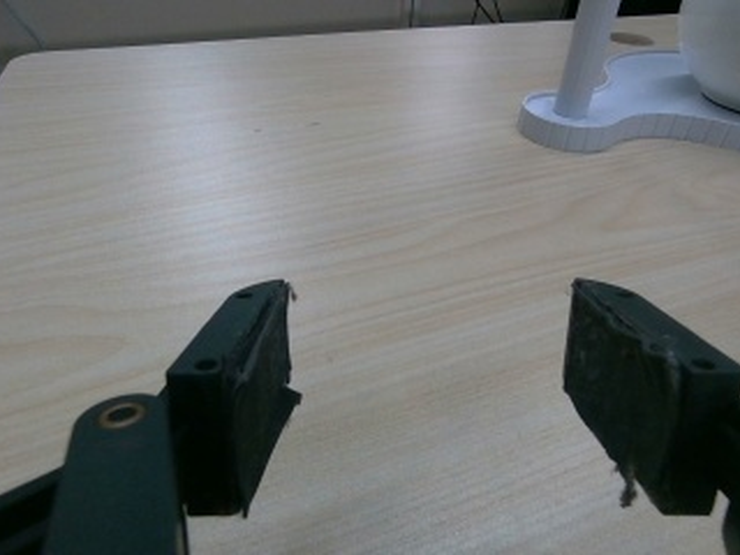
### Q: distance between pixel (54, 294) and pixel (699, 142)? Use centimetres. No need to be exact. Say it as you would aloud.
thirty-five centimetres

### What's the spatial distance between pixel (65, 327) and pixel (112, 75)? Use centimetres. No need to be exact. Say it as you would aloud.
twenty-six centimetres

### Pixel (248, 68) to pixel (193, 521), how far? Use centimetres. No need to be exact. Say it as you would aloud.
thirty-five centimetres

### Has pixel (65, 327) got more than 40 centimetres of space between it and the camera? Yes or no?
no

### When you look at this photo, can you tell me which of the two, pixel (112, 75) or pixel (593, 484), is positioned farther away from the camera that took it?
pixel (112, 75)

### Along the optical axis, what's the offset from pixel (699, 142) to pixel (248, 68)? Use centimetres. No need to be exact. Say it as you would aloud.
eight centimetres

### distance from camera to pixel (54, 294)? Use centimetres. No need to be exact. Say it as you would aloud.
eighteen centimetres

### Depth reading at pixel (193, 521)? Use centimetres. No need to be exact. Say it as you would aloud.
eleven centimetres

